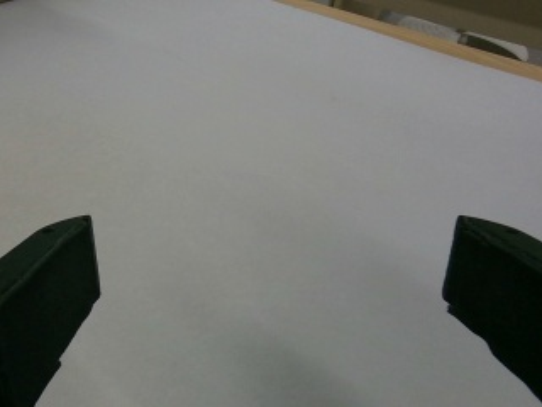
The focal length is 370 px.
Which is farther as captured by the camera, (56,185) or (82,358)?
(56,185)

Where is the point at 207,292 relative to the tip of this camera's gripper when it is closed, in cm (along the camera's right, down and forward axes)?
(-2.6, 3.2, 4.5)

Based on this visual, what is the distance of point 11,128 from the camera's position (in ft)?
0.72

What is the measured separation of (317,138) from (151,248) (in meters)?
0.13

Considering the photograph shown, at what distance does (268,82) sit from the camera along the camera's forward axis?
290 millimetres

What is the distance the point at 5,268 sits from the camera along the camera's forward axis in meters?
0.06

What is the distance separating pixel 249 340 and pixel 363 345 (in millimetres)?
46

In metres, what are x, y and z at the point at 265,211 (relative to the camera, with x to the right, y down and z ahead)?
(-0.004, 0.004, 0.195)

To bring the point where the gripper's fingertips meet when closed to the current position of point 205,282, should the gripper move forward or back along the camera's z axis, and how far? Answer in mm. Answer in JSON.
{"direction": "forward", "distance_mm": 49}

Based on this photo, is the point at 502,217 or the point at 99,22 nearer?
the point at 502,217

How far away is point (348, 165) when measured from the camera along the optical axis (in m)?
0.23

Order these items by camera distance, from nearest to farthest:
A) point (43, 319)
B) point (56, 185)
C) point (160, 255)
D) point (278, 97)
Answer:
point (43, 319) < point (160, 255) < point (56, 185) < point (278, 97)

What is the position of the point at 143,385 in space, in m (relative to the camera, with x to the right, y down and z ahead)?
(-0.046, 0.066, 0.129)

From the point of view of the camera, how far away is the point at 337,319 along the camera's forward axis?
15.7cm

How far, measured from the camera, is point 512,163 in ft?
0.82

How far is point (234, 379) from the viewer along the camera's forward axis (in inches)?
5.32

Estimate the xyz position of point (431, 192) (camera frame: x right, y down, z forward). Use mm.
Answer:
(91, -6, 221)

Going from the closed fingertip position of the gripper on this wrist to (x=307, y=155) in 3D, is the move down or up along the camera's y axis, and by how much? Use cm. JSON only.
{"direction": "up", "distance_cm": 3.6}

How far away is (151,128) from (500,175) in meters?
0.22

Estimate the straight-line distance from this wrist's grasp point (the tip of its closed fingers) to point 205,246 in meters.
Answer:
0.07

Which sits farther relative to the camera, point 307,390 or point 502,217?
point 502,217

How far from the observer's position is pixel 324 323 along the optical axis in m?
0.15

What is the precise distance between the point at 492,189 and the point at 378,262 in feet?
0.32

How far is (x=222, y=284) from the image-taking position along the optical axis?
0.532ft

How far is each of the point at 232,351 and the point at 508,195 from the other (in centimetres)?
18.5

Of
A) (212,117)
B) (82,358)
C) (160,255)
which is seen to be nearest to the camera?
(82,358)

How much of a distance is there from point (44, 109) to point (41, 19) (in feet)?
0.54
